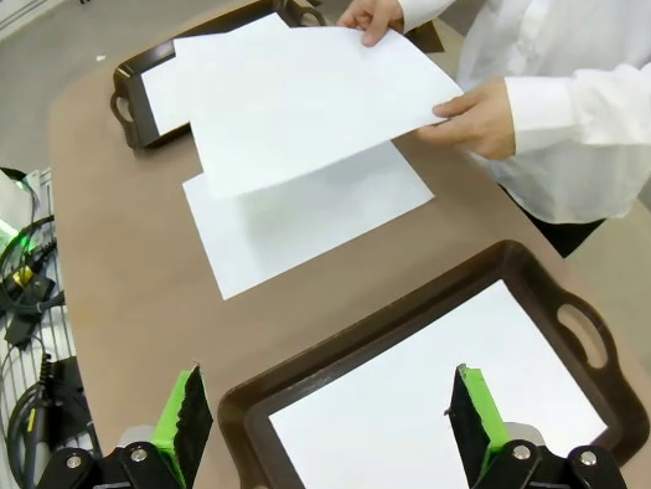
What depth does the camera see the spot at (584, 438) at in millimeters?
383mm.

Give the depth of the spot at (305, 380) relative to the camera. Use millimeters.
463mm.

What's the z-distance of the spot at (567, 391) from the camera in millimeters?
412mm.

